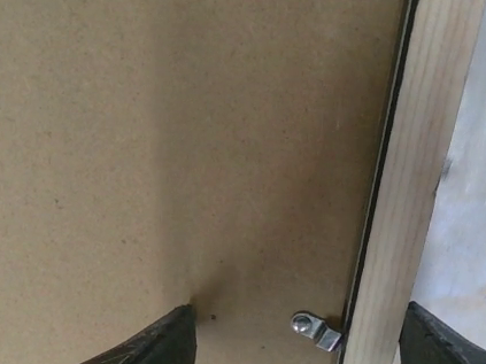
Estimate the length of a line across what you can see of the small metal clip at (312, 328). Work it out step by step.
Real size ~ 1.7 cm
Edge pixels: (294, 316), (339, 345)
Apparent size = sqrt((339 - 294)**2 + (345 - 316)**2) = 54 px
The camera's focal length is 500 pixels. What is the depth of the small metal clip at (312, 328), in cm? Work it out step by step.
Depth = focal length * real size / apparent size = 500 * 1.7 / 54 = 15.7 cm
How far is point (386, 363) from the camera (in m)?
0.160
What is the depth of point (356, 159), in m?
0.134
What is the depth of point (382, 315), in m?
0.152
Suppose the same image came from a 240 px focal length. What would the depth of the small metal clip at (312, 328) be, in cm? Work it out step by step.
Depth = focal length * real size / apparent size = 240 * 1.7 / 54 = 7.6 cm
